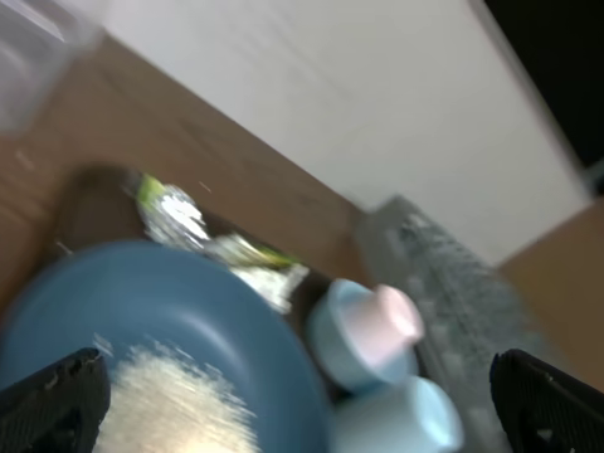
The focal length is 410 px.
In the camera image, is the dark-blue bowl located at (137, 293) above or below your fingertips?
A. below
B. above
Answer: B
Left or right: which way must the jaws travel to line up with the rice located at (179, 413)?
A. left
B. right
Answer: A
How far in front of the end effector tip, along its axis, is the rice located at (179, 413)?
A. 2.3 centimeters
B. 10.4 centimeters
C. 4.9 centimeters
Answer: B
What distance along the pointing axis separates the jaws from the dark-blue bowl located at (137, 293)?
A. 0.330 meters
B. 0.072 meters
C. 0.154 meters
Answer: C
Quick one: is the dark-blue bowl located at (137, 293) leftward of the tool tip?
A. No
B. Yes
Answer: B
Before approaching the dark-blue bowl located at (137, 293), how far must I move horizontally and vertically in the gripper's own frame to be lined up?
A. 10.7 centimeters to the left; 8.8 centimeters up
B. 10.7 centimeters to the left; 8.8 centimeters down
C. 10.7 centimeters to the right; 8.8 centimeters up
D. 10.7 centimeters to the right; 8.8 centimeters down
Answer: B
